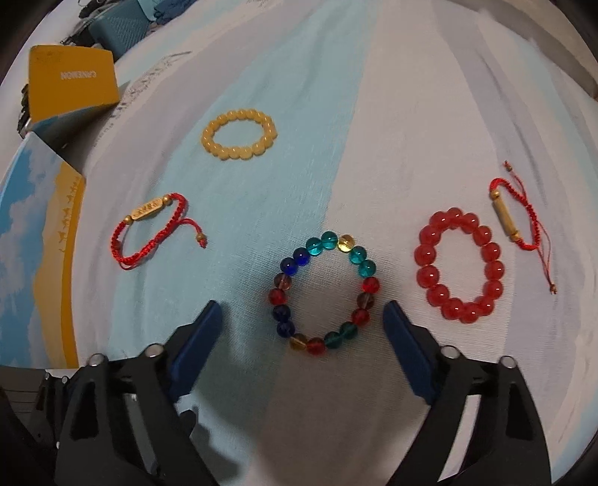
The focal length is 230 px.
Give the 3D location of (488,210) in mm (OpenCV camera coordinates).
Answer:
(142, -25, 136)

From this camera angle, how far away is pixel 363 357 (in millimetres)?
116

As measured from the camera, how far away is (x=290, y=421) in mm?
107

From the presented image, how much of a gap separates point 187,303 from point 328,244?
9.8 cm

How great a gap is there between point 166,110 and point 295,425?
0.330m

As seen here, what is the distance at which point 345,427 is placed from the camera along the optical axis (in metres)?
0.103

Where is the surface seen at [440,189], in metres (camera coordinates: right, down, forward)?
(0.099, -0.039, 0.145)

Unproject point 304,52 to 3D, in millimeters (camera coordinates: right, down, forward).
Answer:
(-2, -251, 227)

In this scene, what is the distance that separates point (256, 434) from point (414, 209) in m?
0.180

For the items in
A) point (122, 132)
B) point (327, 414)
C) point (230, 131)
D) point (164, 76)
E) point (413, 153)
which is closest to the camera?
point (327, 414)

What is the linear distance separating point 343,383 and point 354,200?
11.3 cm

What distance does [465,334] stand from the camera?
113mm

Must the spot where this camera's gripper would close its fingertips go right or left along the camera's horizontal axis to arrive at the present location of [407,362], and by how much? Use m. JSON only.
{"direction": "right", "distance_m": 0.042}

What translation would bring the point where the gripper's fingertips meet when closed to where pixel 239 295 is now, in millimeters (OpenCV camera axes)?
(-41, -5, 3)

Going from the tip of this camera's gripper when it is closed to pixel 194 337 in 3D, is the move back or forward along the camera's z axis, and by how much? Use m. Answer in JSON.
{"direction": "back", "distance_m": 0.048}

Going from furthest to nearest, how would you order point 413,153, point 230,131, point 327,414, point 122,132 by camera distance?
point 122,132 → point 230,131 → point 413,153 → point 327,414

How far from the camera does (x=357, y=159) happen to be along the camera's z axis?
0.158 metres

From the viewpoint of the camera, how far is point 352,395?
10.9cm

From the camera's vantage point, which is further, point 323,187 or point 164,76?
point 164,76

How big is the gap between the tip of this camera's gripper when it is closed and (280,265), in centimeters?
2.8

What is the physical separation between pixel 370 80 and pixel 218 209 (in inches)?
8.09

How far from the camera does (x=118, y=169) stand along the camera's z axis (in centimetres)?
18.0

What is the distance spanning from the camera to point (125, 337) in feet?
0.418

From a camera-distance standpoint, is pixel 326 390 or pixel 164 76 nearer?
pixel 326 390

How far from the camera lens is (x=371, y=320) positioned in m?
0.122

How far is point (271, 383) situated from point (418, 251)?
118mm

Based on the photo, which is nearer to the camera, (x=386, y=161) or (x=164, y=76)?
(x=386, y=161)
